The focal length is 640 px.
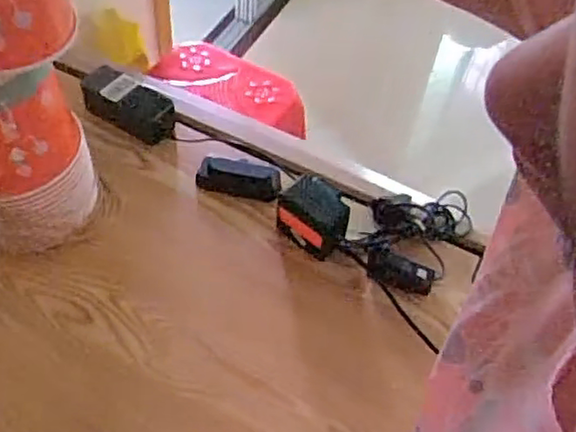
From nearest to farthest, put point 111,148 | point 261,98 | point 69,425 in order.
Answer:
point 69,425 → point 111,148 → point 261,98

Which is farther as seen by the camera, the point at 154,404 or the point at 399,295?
the point at 399,295

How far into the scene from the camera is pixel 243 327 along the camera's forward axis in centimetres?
72.6

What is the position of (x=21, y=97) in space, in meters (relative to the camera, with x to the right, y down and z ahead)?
(-0.253, -0.112, 0.602)

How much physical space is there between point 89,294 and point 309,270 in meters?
0.259

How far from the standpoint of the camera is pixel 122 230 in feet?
2.526

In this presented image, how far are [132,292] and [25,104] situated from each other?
0.241 metres

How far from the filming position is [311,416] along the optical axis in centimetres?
67.1

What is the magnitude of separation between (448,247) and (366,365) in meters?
0.190

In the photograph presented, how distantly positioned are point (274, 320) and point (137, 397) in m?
0.174

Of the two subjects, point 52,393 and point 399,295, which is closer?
point 52,393

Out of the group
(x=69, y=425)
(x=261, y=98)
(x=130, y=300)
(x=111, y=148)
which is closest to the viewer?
(x=69, y=425)

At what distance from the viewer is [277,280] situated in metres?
0.763

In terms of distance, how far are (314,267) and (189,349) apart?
0.180 metres

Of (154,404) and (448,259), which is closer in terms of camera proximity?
(154,404)

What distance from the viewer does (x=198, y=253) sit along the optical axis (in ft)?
2.534

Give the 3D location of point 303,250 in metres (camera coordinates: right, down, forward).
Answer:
(0.019, 0.042, 0.784)

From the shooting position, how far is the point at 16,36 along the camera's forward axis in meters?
0.552

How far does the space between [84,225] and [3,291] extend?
0.381ft

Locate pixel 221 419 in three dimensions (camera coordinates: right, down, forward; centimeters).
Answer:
(-6.8, 21.0, 65.5)

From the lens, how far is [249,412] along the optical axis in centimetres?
66.6

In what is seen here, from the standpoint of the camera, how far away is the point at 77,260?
29.12 inches

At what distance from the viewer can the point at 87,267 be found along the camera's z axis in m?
0.738
